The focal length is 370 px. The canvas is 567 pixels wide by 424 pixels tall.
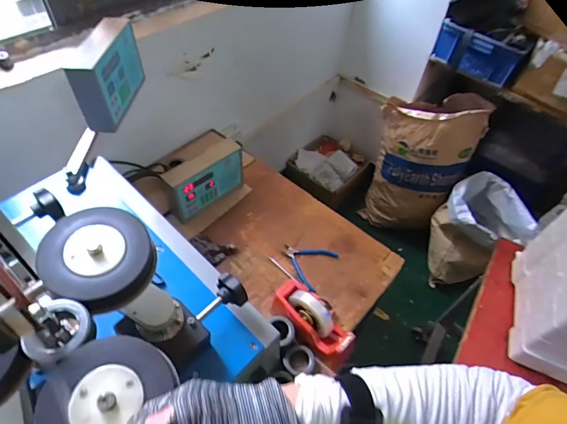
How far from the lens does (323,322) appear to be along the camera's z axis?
0.787 meters

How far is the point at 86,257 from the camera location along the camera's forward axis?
462mm

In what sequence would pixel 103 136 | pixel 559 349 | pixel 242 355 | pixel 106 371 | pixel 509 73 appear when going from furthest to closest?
1. pixel 509 73
2. pixel 103 136
3. pixel 559 349
4. pixel 242 355
5. pixel 106 371

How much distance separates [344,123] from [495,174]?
0.720 meters

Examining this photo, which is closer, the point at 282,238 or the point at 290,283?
the point at 290,283

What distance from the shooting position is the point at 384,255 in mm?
1007

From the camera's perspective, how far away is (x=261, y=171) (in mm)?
1168

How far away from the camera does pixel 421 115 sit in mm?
1375

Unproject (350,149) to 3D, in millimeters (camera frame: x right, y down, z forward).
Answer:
(345, -322, 1917)

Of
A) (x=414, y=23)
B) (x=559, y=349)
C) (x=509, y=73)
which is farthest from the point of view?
(x=414, y=23)

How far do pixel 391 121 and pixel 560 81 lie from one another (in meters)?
0.539

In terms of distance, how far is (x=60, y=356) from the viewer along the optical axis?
1.318 ft

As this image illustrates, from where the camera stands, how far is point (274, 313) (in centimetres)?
87.6

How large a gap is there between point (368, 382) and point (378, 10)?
1524 mm

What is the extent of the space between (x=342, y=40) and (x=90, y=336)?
5.201 feet

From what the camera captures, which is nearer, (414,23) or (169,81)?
(169,81)

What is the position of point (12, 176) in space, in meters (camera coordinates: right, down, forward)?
(-0.616, -0.081, 0.847)

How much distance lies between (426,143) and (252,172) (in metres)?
0.698

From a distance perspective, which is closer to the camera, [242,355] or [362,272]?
[242,355]

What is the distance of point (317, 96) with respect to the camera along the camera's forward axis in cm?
185.0

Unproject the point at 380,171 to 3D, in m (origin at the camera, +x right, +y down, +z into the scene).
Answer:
(0.431, -0.179, 1.655)

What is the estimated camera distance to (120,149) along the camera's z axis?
3.430 ft

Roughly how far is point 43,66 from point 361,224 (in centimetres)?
151.1
